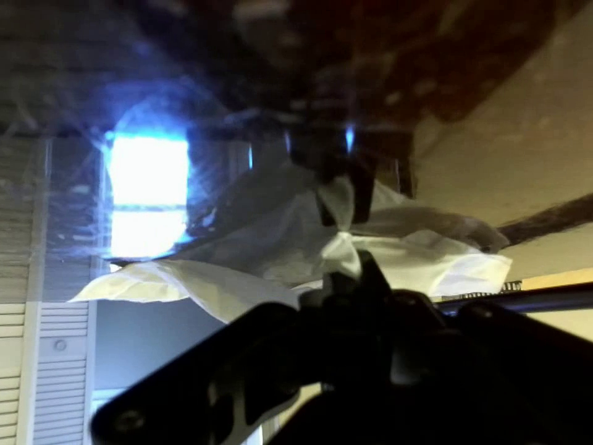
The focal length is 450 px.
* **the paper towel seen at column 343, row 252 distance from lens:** 15.6 cm
